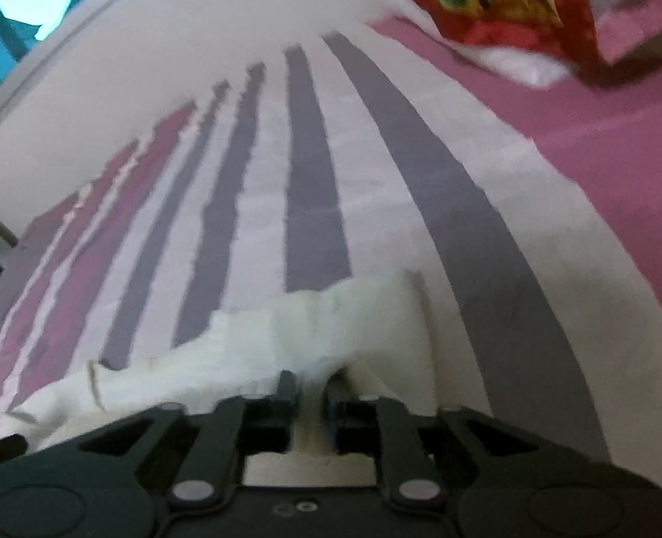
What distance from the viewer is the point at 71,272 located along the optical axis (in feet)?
1.663

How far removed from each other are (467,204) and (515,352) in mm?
118

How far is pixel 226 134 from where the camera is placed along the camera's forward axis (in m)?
0.584

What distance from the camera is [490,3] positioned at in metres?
0.299

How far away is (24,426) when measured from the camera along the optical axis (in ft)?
0.858

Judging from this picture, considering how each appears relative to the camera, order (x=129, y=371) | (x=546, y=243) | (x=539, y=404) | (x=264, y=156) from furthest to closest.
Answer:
(x=264, y=156) → (x=129, y=371) → (x=546, y=243) → (x=539, y=404)

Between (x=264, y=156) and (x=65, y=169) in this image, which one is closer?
(x=264, y=156)

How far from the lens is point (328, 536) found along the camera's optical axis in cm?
4.5

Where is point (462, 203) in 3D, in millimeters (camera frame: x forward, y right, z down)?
(253, 91, -46)

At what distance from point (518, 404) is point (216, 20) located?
1035mm

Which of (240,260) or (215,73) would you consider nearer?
(240,260)

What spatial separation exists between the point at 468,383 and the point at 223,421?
5.09 inches

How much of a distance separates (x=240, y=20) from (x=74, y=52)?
0.492 metres

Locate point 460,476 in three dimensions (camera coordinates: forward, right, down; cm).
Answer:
(6.6, 2.7, 4.2)

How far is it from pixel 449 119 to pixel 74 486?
38.0 centimetres

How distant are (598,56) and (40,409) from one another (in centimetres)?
62.1

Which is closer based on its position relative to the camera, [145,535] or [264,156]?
[145,535]

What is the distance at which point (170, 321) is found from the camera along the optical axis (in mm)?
299

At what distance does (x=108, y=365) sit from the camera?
0.295 meters

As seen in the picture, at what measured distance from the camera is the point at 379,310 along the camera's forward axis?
20.1 centimetres

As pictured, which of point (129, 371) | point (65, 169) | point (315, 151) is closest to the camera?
point (129, 371)

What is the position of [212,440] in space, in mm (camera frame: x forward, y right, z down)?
(70, -24, 35)

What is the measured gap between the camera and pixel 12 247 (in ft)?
3.486
